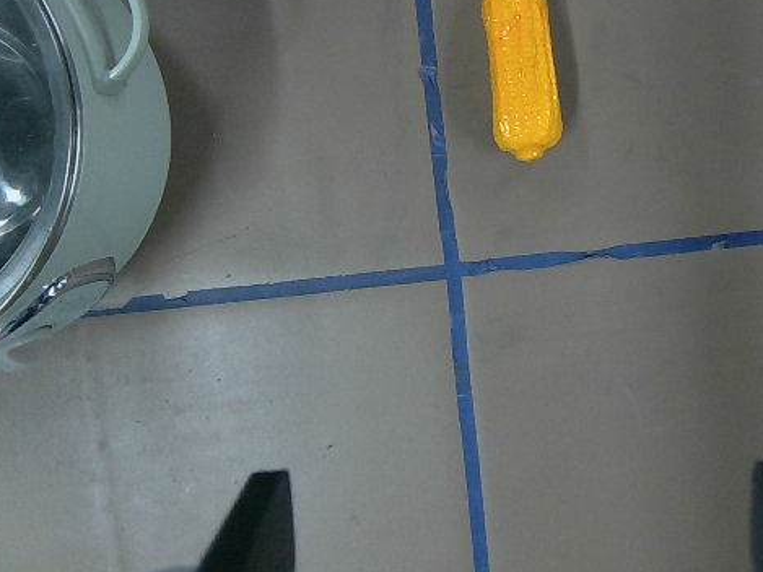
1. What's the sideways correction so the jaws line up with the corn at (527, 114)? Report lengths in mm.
27 mm right.
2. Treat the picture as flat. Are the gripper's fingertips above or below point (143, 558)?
Above.
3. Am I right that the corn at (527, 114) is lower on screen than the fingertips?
No.
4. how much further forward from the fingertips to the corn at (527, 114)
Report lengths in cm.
30.1 cm.
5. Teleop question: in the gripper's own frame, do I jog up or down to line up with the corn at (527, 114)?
Up.
